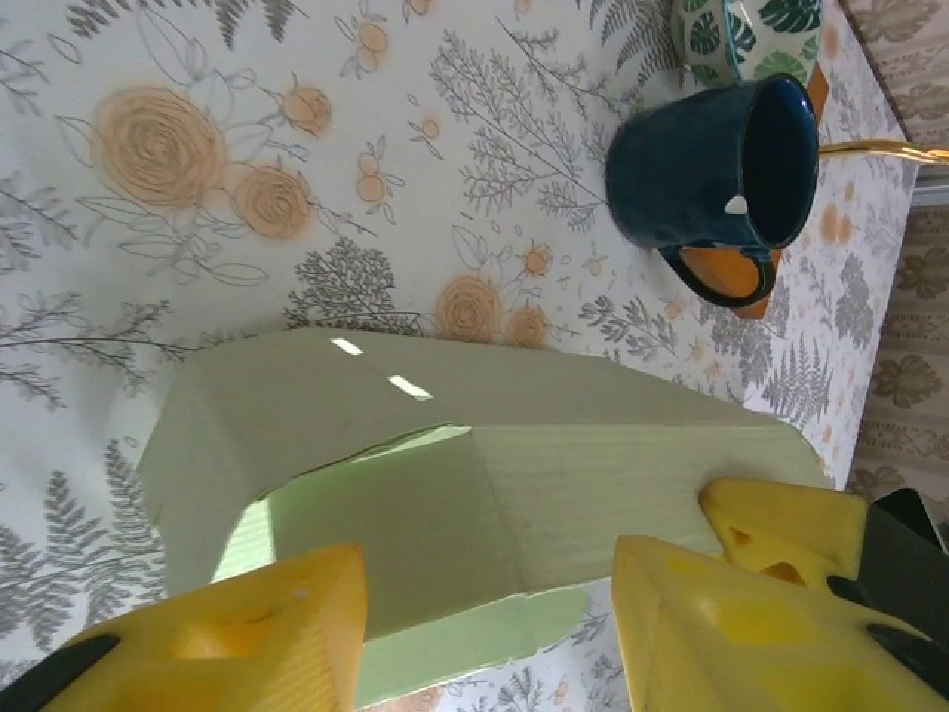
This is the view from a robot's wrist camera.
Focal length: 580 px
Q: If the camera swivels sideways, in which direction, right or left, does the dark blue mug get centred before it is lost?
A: right
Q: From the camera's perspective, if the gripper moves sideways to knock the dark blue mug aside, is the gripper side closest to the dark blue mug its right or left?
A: right
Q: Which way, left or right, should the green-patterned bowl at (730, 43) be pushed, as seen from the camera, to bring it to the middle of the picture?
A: left
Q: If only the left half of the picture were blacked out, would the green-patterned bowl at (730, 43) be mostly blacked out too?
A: no
